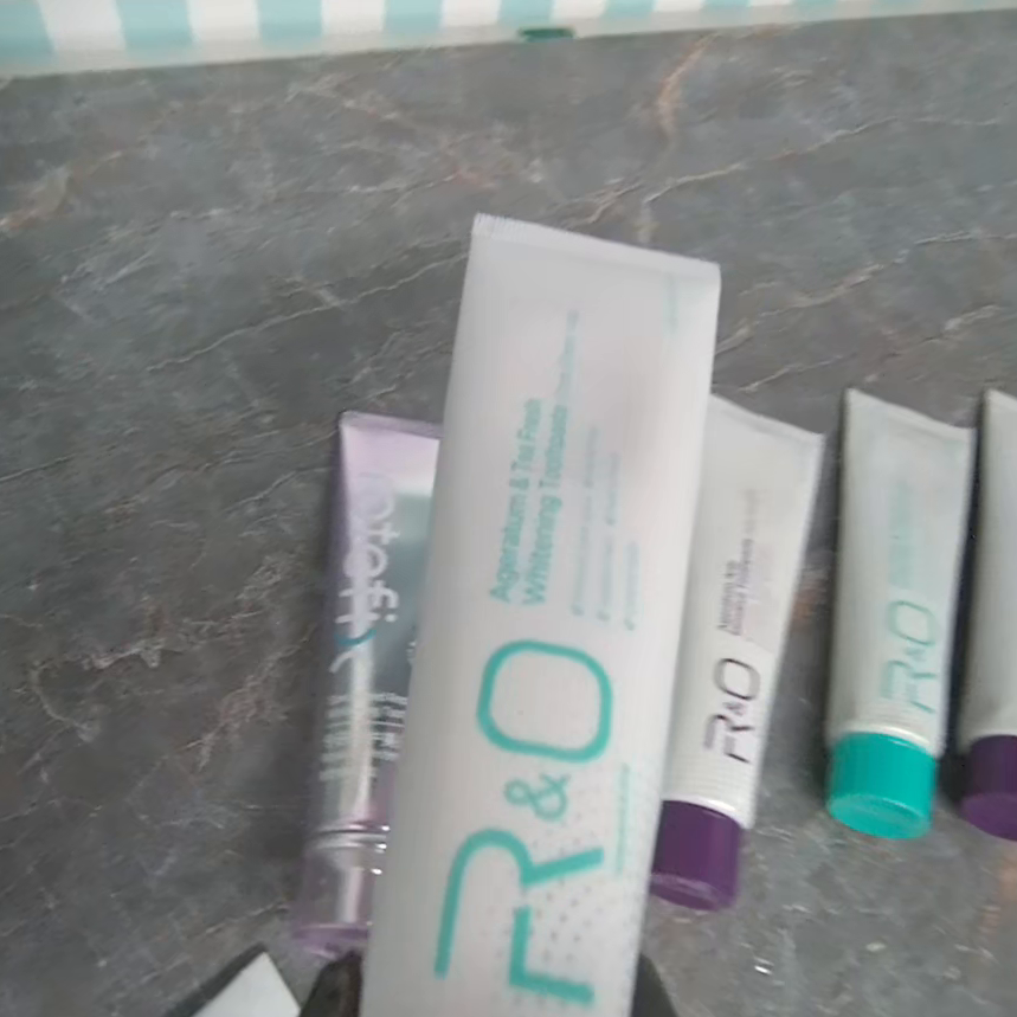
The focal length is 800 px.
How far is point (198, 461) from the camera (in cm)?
25.7
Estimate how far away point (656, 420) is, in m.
0.093
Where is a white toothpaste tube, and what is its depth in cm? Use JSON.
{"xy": [909, 456], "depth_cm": 29.1}
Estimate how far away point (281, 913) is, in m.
0.210
